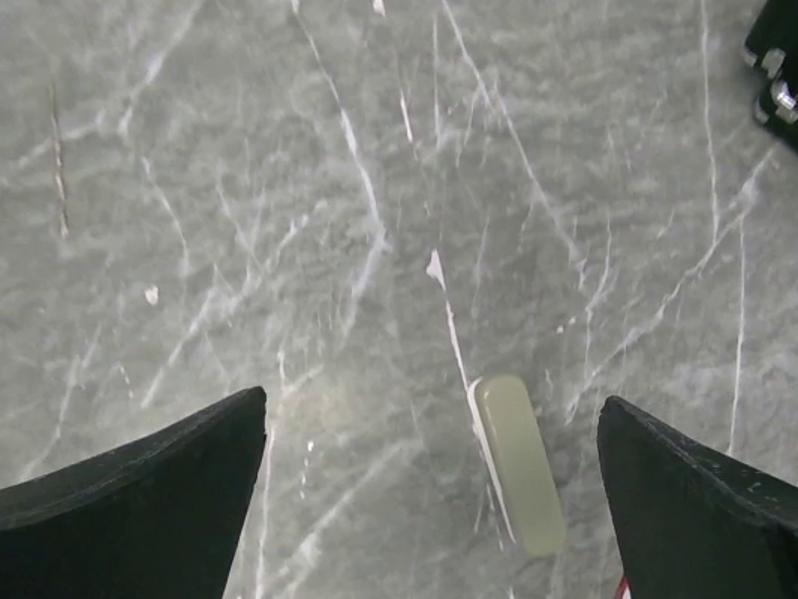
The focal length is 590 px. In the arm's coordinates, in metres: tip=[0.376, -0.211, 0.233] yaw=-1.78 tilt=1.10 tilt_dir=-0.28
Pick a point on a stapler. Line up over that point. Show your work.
Stapler: at (518, 461)
Spot straight below the gripper: (398, 438)
Error right in the picture ≈ 0.065 m
Error up in the picture ≈ -0.013 m
Picture right, in the arm's axes = (cos(yaw), sin(yaw)) = (cos(-1.78), sin(-1.78)) = (-0.208, -0.978)
Picture up, in the arm's axes = (-sin(yaw), cos(yaw)) = (0.978, -0.208)
Move = error right × picture right + error up × picture up = 0.065 × (-0.208, -0.978) + (-0.013) × (0.978, -0.208) = (-0.026, -0.061) m
New position = tip + move = (0.376, -0.211) + (-0.026, -0.061) = (0.350, -0.272) m
Distance to move = √((-0.026)² + (-0.061)²) = 0.066 m
Lined up before the move (within 0.02 m)? 0.066 ≥ 0.02, so no
